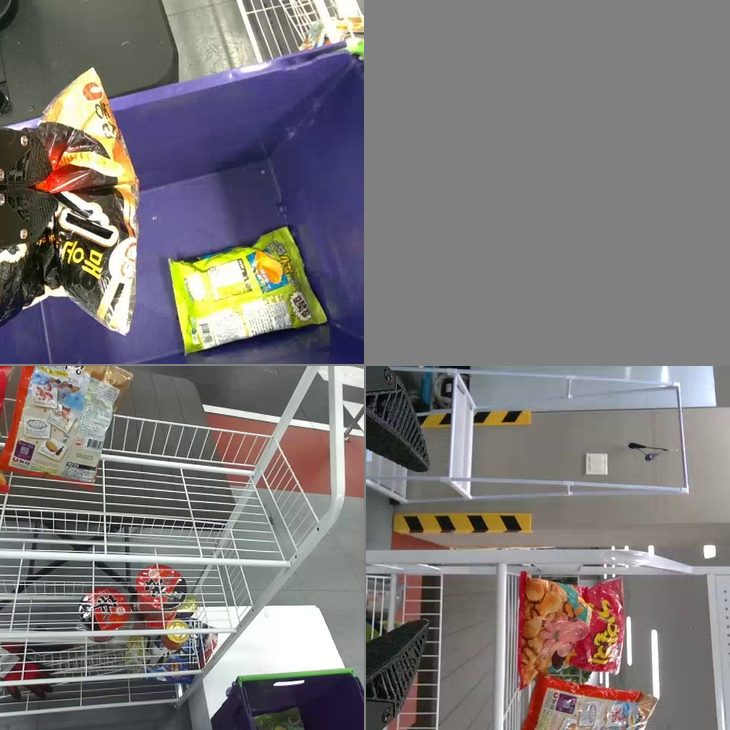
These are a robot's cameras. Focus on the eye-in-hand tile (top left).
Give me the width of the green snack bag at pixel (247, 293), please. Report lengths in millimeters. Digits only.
92
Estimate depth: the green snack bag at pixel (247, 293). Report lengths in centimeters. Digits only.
34.3
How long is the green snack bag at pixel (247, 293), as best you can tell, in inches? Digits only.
5.8
